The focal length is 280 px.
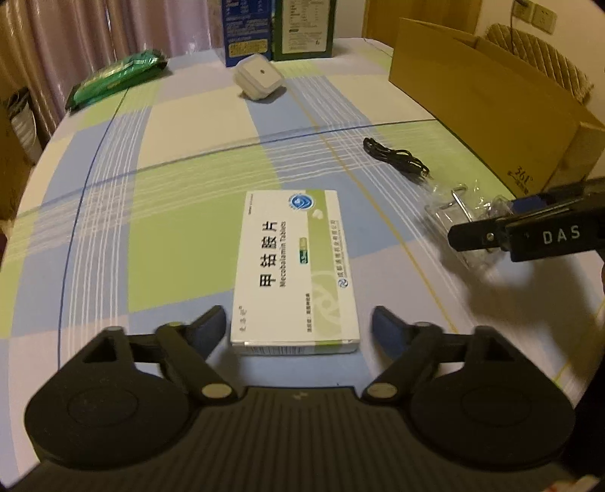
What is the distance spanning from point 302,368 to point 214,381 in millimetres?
106

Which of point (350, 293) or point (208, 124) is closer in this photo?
point (350, 293)

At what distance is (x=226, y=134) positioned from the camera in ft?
1.012

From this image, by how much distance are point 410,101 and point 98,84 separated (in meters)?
0.568

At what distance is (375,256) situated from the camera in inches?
8.38

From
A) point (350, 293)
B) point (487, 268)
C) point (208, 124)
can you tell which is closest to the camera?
point (350, 293)

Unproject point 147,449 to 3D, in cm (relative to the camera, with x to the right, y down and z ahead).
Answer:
(-2.9, 4.0, 3.7)

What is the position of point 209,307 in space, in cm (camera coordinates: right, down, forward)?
(-6.3, 4.5, 18.3)

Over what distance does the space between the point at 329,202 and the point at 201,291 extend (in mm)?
113

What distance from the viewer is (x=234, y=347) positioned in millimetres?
137

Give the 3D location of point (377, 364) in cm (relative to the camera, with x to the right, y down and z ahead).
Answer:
(4.9, 7.7, 16.2)

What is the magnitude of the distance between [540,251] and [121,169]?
14.83 inches

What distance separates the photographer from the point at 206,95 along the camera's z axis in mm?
376

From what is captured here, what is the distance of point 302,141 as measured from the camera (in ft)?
0.994

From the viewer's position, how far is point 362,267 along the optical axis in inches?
8.11

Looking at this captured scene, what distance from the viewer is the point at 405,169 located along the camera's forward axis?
0.272 m

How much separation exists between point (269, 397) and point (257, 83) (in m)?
0.376

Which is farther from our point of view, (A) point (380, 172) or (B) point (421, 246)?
(A) point (380, 172)

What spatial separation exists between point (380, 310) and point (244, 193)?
0.542 ft

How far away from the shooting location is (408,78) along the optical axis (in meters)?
0.381

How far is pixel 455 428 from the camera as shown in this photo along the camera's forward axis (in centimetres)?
4.3

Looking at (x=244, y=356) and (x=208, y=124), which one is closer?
(x=244, y=356)

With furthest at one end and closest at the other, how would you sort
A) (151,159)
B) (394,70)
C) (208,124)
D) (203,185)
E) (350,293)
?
(394,70) > (208,124) > (151,159) > (203,185) > (350,293)
